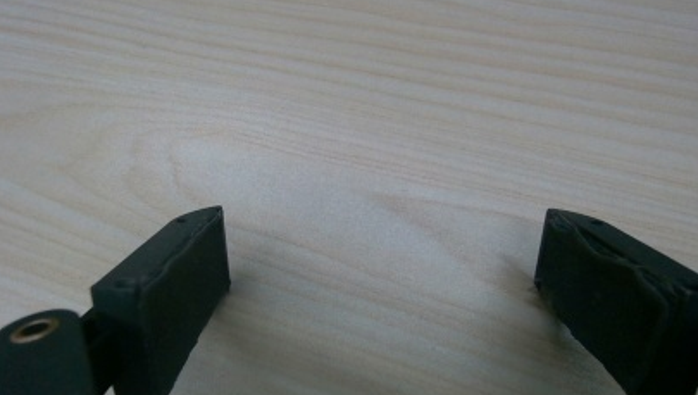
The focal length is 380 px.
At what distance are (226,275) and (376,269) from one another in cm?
4.1

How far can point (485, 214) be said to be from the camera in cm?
11.3

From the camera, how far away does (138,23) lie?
0.511 feet

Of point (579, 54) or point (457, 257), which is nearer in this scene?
point (457, 257)

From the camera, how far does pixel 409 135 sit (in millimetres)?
127

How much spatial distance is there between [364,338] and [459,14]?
5.33 inches

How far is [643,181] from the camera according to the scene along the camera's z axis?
4.65 inches

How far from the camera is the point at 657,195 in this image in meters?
0.116

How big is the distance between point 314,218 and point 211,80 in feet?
0.230

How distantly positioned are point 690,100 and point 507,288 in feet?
0.340

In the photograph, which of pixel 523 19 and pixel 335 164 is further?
pixel 523 19

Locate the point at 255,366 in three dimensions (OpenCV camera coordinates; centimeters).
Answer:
(-2.3, 4.2, 9.3)

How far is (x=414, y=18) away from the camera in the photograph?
6.15 inches

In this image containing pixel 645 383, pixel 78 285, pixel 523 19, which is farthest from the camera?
pixel 523 19

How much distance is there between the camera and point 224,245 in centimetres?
8.7

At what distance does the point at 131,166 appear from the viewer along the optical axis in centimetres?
12.1

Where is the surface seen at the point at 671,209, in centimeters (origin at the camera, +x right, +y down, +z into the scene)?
(9.8, 0.4, 11.3)

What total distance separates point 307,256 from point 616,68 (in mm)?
136

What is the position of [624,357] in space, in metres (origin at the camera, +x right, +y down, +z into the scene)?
(0.048, 0.028, 0.065)

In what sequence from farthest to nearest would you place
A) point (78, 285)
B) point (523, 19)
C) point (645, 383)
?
point (523, 19), point (78, 285), point (645, 383)

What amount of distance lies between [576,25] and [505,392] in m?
0.145

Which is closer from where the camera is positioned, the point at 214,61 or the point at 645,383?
the point at 645,383

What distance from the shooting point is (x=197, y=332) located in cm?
7.4
